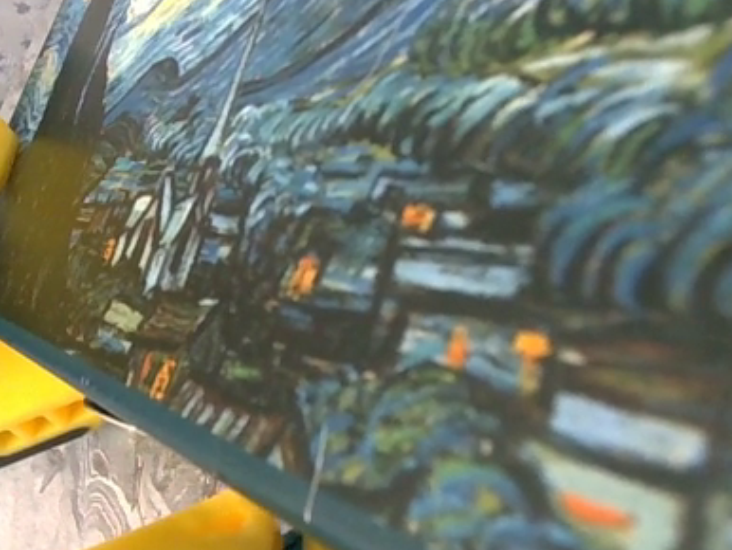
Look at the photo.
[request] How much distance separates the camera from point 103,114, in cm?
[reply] 9.9 cm.
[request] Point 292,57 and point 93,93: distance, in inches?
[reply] 2.1 in.
